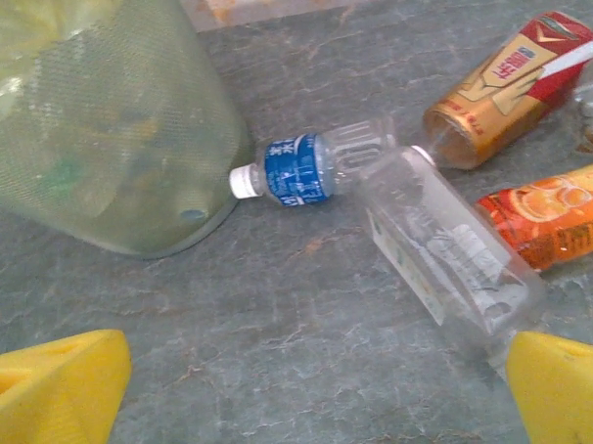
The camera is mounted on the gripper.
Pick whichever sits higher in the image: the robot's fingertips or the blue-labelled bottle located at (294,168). The blue-labelled bottle located at (294,168).
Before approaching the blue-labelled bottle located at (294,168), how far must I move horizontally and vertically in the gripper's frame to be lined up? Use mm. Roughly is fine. 20 millimeters left and 43 millimeters down.
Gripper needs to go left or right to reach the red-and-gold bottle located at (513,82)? Right.
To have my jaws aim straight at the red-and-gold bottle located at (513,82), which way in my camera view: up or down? Up.
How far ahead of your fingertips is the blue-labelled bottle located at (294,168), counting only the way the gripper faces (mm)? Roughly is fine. 242 millimeters.
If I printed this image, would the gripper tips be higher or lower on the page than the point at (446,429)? Higher.
